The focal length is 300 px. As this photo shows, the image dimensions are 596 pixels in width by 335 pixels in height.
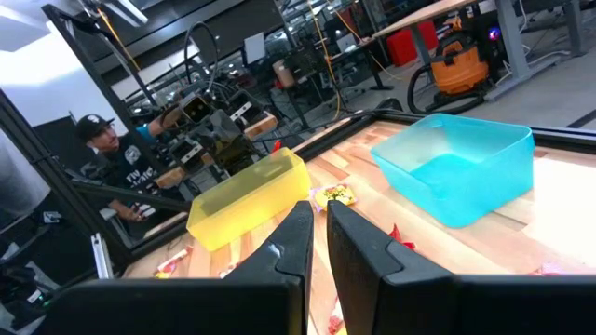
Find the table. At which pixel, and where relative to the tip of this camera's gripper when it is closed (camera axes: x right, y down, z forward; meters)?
(363,180), offset (0.107, 0.007, 0.428)

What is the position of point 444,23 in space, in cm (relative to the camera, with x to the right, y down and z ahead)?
(189.5, -183.6, 385.9)

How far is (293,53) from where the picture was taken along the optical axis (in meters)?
4.050

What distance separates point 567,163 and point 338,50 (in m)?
4.352

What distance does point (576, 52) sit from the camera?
260.4 cm

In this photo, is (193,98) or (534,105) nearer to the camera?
(193,98)

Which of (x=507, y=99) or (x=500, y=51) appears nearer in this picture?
(x=507, y=99)

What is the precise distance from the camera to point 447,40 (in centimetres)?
295.4

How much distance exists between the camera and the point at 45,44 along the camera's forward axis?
2.787 meters

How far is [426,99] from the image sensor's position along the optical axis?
3.417m

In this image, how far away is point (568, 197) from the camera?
0.979 ft

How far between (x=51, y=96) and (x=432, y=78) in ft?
13.038

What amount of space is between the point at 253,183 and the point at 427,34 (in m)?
3.991

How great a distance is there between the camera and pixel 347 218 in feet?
0.299

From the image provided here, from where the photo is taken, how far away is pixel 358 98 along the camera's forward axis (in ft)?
14.751

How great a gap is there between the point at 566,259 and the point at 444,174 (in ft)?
0.663

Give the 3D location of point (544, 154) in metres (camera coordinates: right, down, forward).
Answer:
(0.305, -0.014, 0.369)
